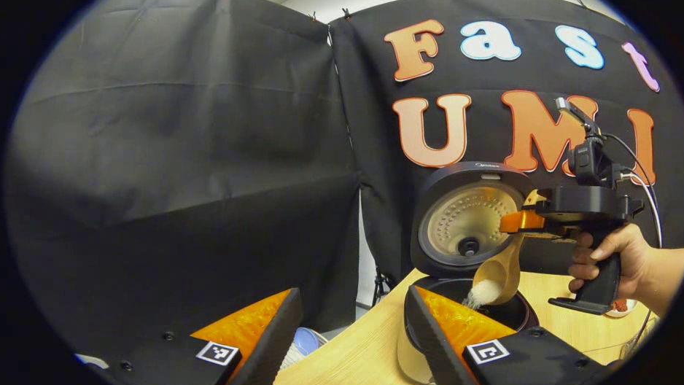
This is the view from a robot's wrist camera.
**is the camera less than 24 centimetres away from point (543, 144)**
no

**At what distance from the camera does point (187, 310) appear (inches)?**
Its depth is about 19.0 inches.

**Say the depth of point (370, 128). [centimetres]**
106.5 centimetres from the camera.

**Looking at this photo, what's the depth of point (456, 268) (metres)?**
Depth: 0.415 metres.

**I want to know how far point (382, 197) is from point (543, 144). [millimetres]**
About 773 millimetres apart.

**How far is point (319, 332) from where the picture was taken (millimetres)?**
1118 millimetres or so.

